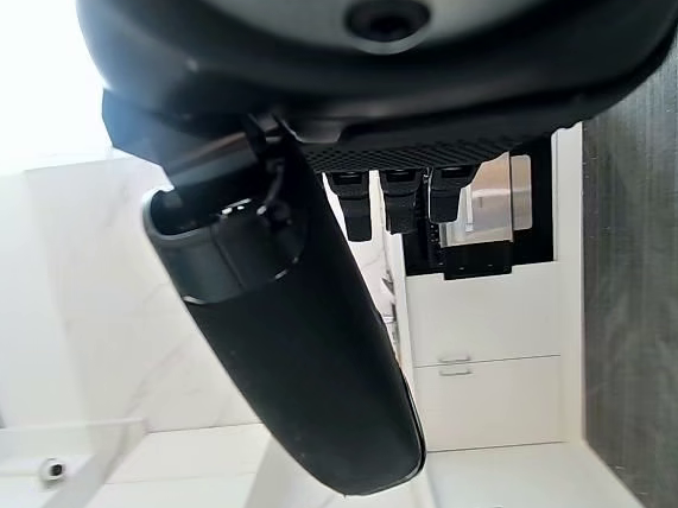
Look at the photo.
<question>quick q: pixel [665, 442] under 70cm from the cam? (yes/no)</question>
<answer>No.</answer>
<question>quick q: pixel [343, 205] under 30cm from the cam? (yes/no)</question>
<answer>Yes.</answer>
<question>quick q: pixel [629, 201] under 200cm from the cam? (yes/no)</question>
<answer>Yes.</answer>
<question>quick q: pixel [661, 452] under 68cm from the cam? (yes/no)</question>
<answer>No.</answer>
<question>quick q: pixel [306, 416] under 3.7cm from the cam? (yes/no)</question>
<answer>No.</answer>
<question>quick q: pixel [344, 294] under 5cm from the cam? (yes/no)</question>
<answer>No.</answer>
